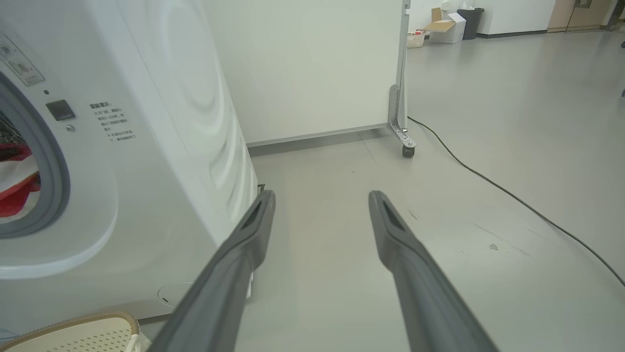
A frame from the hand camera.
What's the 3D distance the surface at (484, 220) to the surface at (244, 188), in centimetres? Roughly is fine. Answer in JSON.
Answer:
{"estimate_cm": 65}
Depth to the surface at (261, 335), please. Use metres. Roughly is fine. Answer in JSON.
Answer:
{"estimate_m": 0.49}
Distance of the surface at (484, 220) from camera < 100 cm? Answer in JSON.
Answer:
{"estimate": true}
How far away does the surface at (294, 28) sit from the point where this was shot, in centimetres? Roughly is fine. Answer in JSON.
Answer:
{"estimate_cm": 74}
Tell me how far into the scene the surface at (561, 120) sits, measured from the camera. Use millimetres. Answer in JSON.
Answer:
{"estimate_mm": 994}
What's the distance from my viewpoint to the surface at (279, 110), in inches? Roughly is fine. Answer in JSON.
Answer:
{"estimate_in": 35}
